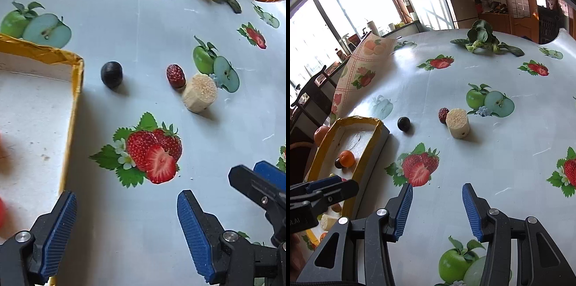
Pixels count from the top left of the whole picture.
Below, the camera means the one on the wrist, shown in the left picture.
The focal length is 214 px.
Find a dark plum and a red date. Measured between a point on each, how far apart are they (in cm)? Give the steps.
Dark plum: pixel (111, 74), depth ≈ 20.7 cm
Red date: pixel (175, 76), depth ≈ 23.5 cm
Offset across the image ≈ 7.2 cm
Depth offset = 23.5 - 20.7 = 2.8 cm
Straight-line distance = √(offset across the image² + depth offset²) = √(7.2² + 2.8²) = 7.7 cm
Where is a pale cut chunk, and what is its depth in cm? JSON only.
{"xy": [199, 93], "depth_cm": 22.4}
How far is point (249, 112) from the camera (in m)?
0.28
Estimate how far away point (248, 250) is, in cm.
6.4
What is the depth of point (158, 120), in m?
0.23
